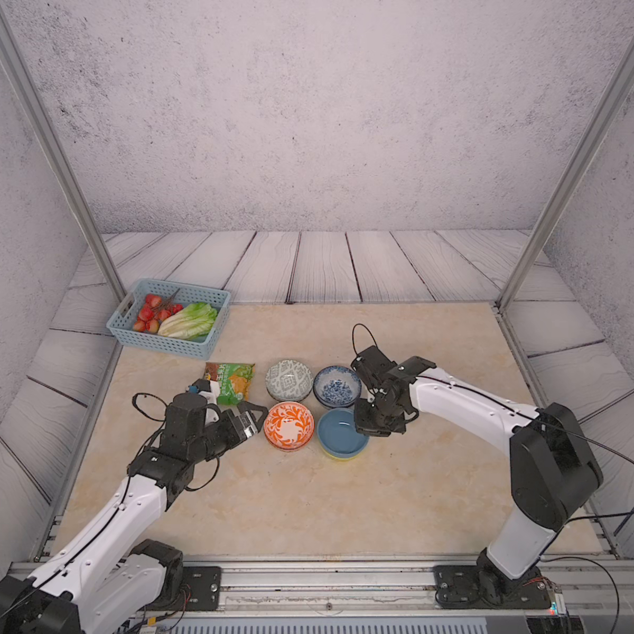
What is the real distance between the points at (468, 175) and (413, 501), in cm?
76.7
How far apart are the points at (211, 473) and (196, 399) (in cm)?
14.6
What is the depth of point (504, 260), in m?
1.158
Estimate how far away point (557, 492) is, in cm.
46.4
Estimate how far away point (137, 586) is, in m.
0.574
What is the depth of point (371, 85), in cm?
82.1
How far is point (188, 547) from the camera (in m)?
0.810
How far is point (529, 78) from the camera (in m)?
0.813
